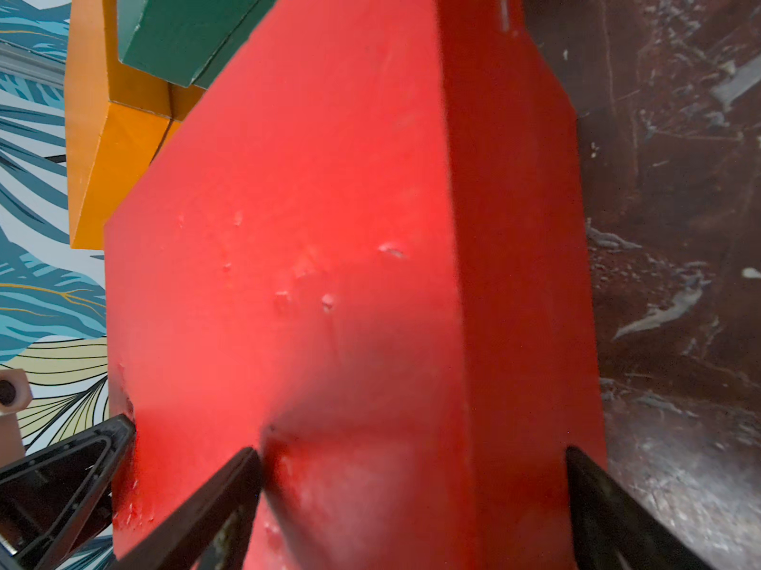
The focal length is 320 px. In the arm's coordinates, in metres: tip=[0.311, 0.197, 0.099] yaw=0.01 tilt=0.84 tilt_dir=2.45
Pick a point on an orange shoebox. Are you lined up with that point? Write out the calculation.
Orange shoebox: pixel (127, 109)
Where the gripper would land, going straight down: (409, 463)
Error right in the image ≈ -0.268 m
Error up in the image ≈ 0.182 m
Image right, in the arm's axes = (cos(yaw), sin(yaw)) = (cos(0.01), sin(0.01)) = (1.000, 0.010)
Image up, in the arm's axes = (-sin(yaw), cos(yaw)) = (-0.010, 1.000)
Move = error right × image right + error up × image up = -0.268 × (1.000, 0.010) + 0.182 × (-0.010, 1.000) = (-0.270, 0.179) m
Goal = tip + move = (0.311, 0.197) + (-0.270, 0.179) = (0.041, 0.376) m
Distance to move = √((-0.270)² + 0.179²) = 0.324 m
Lined up (within 0.02 m)? 0.324 ≥ 0.02, so no
